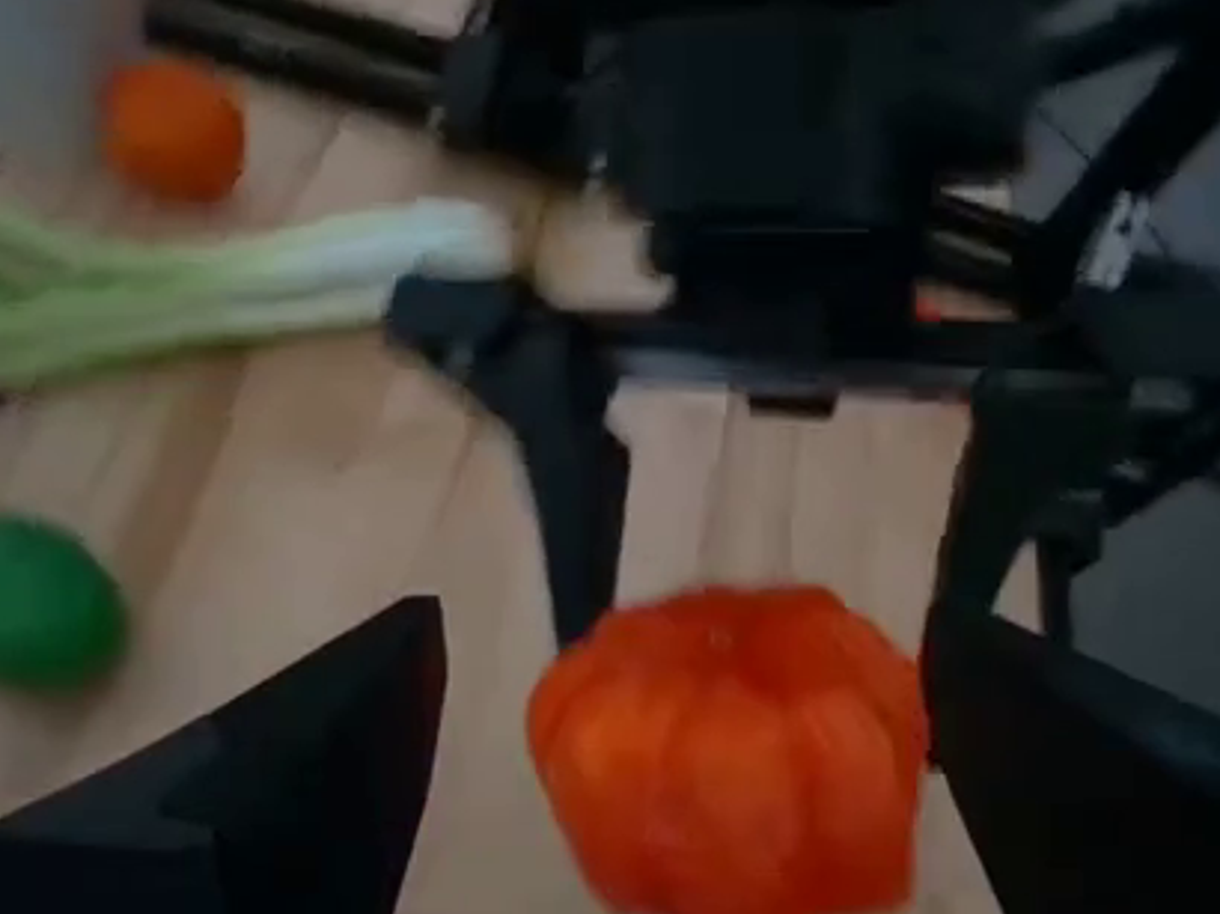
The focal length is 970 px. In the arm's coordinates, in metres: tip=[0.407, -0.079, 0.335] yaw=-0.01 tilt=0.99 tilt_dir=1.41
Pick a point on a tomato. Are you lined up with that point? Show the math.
Tomato: pixel (730, 760)
Where the gripper would land if lowered straight down: (572, 842)
Error right in the image: about 0.024 m
Error up in the image: about 0.011 m
Image right, in the arm's axes = (cos(yaw), sin(yaw)) = (cos(-0.01), sin(-0.01)) = (1.000, -0.010)
Image up, in the arm's axes = (-sin(yaw), cos(yaw)) = (0.010, 1.000)
Move = error right * image right + error up * image up = 0.024 * (1.000, -0.010) + 0.011 * (0.010, 1.000) = (0.024, 0.011) m
Target = tip + move = (0.407, -0.079) + (0.024, 0.011) = (0.431, -0.068) m
Length of the move = sqrt(0.024^2 + 0.011^2) = 0.026 m
Lined up (within 0.02 m)? 0.026 >= 0.02, so no
